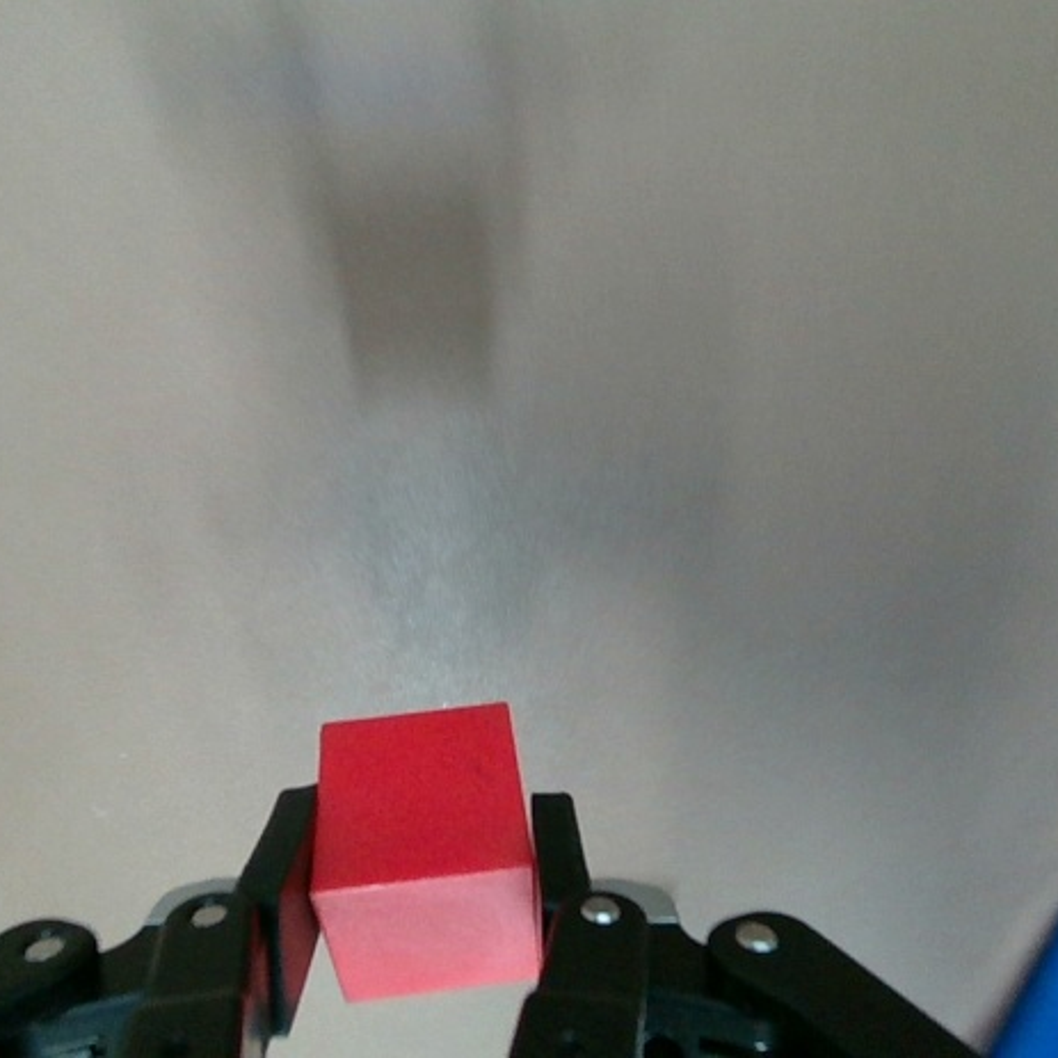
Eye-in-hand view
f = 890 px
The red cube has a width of 3.4 centimeters.
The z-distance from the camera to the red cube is 13.9 centimeters.
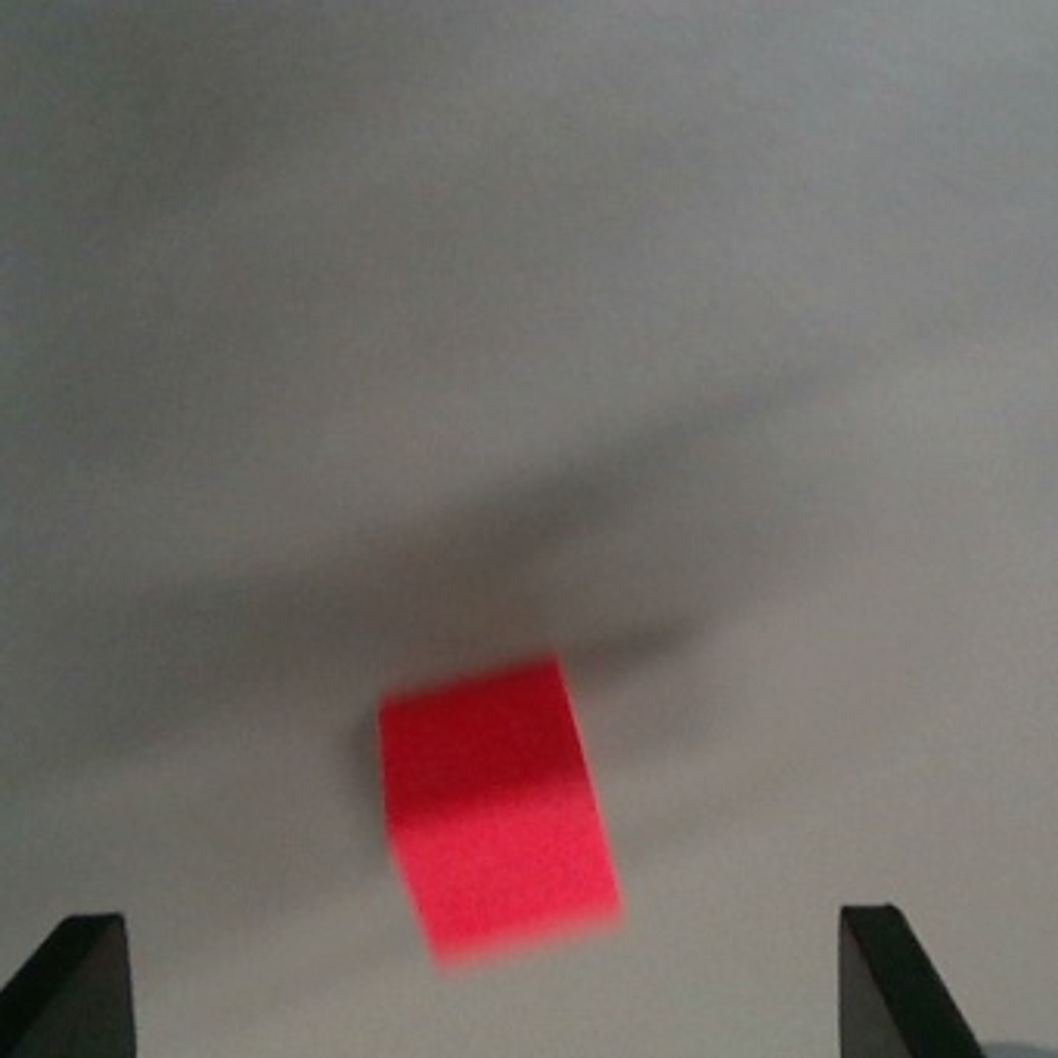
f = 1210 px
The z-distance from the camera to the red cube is 20.4 centimeters.
